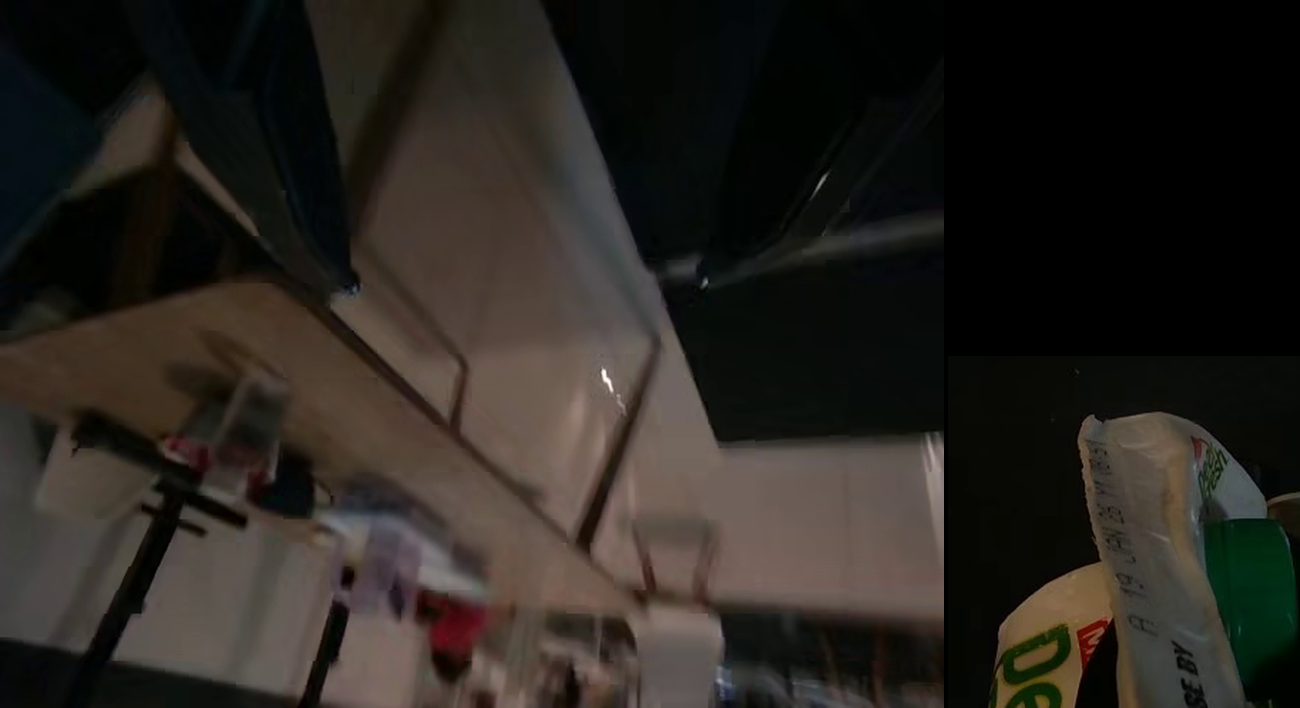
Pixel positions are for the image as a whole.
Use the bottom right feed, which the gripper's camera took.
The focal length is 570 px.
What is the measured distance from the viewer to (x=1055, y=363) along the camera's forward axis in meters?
0.60

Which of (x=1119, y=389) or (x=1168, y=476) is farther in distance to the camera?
(x=1119, y=389)

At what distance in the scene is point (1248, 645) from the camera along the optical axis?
78mm

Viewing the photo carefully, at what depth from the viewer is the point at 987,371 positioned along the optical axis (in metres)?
0.61

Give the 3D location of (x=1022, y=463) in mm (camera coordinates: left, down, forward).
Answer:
(104, -72, 609)

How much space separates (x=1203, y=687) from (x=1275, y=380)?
546 millimetres

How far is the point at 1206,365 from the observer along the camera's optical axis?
1.881 feet

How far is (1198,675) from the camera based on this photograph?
0.218ft

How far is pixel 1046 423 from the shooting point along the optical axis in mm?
603

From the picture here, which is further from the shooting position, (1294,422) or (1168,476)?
(1294,422)

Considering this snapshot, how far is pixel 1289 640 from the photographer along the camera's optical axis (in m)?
0.08

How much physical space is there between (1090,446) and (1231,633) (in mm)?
37

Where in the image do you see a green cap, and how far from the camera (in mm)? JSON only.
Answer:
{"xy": [1248, 593], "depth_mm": 79}

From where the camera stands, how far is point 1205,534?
0.08 meters

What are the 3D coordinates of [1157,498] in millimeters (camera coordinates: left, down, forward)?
(-5, -5, 84)

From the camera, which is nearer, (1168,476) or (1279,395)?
(1168,476)

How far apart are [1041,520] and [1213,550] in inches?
21.23

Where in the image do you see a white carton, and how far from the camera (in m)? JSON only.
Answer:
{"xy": [1158, 621], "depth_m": 0.068}

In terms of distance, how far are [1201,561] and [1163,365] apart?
0.53m
